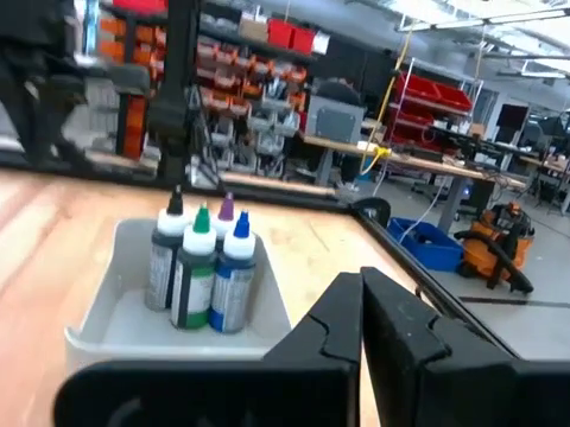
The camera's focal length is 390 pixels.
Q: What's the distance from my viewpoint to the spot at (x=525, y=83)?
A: 462.6 cm.
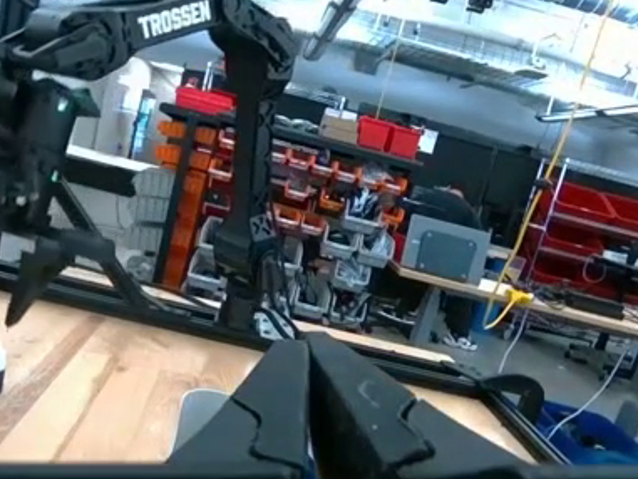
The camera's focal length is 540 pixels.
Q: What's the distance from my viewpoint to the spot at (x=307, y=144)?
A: 231.0 cm.
